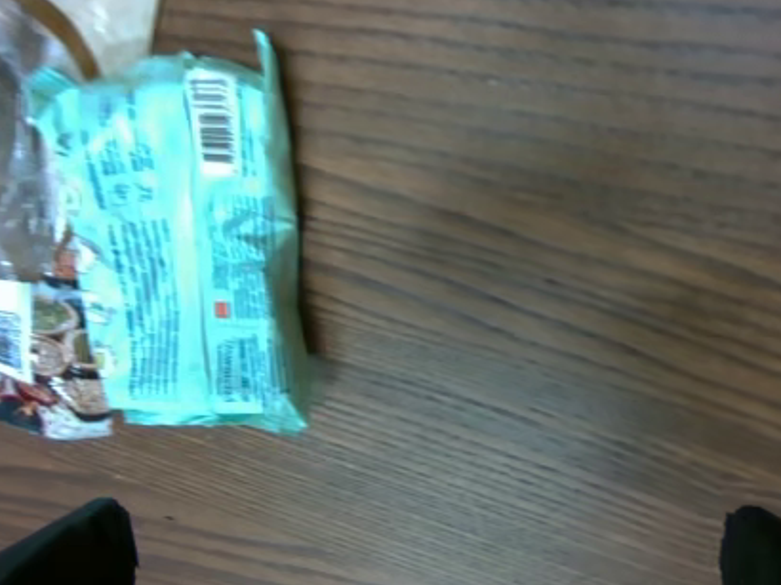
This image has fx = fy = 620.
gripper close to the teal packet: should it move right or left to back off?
right
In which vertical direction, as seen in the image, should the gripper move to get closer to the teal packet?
up
